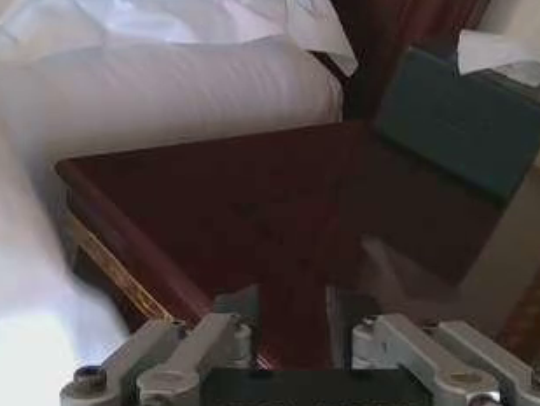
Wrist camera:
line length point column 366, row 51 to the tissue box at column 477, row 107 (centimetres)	33.4
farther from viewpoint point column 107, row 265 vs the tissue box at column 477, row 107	tissue box at column 477, row 107
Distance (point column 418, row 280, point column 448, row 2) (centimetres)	45.3
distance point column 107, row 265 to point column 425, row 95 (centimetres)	29.5
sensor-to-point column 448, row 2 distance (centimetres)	73.9
